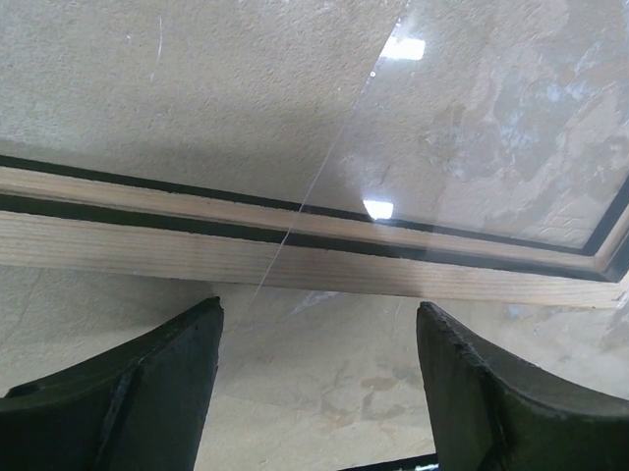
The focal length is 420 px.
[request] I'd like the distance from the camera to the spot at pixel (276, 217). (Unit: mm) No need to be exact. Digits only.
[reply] 132
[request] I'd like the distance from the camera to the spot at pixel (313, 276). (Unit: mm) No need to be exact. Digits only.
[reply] 131
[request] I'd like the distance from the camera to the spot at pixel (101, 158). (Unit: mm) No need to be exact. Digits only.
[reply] 118
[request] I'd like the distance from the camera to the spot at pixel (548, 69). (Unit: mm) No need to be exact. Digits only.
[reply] 139
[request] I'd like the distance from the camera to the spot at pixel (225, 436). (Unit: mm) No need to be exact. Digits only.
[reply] 187
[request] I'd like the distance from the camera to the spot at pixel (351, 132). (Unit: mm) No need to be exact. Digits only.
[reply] 132
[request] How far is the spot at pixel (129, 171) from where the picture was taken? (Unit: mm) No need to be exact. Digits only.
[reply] 121
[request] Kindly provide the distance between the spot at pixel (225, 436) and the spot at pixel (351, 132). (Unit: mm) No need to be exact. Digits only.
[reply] 142
